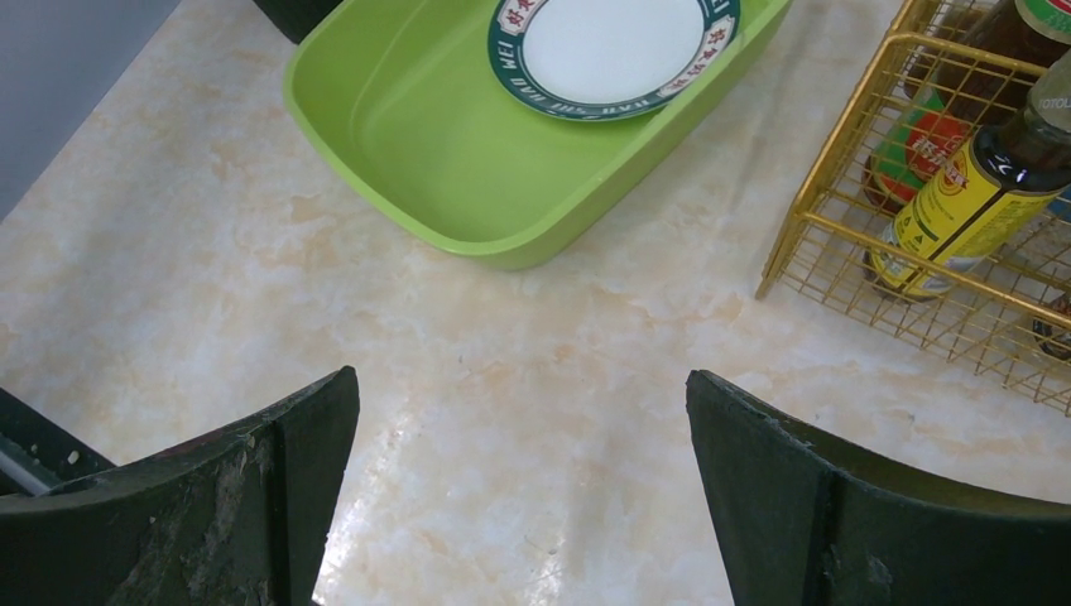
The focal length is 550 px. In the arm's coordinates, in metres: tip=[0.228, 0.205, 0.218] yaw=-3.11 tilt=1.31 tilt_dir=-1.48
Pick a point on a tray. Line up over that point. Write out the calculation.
Tray: pixel (496, 177)
Spot straight below the gripper: (600, 481)
Error right in the picture ≈ -0.068 m
Error up in the picture ≈ 0.230 m
Picture right, in the arm's axes = (cos(yaw), sin(yaw)) = (cos(-3.11), sin(-3.11)) = (-1.000, -0.032)
Picture up, in the arm's axes = (-sin(yaw), cos(yaw)) = (0.032, -1.000)
Move = error right · picture right + error up · picture up = -0.068 · (-1.000, -0.032) + 0.230 · (0.032, -1.000) = (0.075, -0.228) m
Goal = tip + move = (0.228, 0.205) + (0.075, -0.228) = (0.303, -0.023) m
Length of the move = √(0.075² + (-0.228)²) = 0.240 m
Lined up to begin with (within 0.02 m)? 0.240 ≥ 0.02, so no
